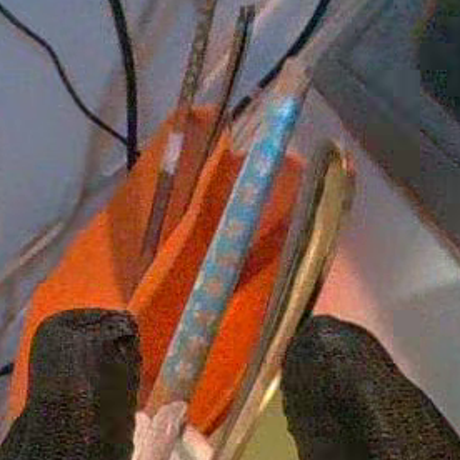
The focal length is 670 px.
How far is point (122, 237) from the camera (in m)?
0.412
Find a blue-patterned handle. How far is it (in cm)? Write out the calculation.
Location: (217, 277)
Edges: (169, 401), (289, 95)
Size in the image = √((289 - 169)² + (401 - 95)²) = 329 px
Actual size ≈ 6.8 cm
Depth = focal length · actual size / size in the image = 670 · 6.8 / 329 = 13.8 cm
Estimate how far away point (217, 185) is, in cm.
26.6
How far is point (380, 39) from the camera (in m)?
0.368
